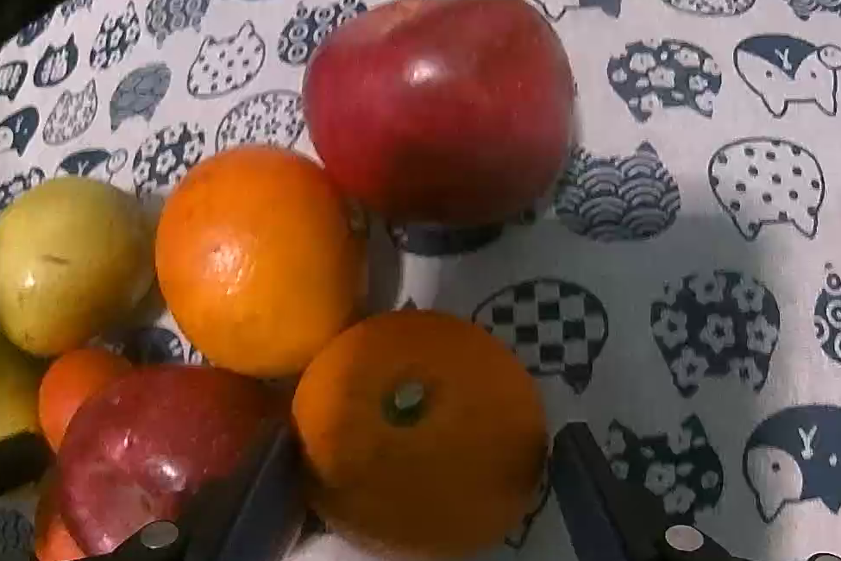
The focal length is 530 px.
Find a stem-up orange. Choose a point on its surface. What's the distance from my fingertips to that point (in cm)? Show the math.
Where the fingertips would meet: pixel (431, 447), depth ≈ 12.9 cm
Stem-up orange: pixel (420, 433), depth ≈ 10.3 cm
Forward = object depth - fingertip depth = 10.3 - 12.9 = -2.6 cm
Right of the fingertips ≈ -0.2 cm
Down from the fingertips ≈ -1.0 cm
Straight-line distance = sqrt(forward^2 + right^2 + down^2) = sqrt((-2.6)^2 + (-0.2)^2 + (-1.0)^2) = 2.8 cm
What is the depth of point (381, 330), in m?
0.12
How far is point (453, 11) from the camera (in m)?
0.11
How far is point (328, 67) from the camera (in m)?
0.12
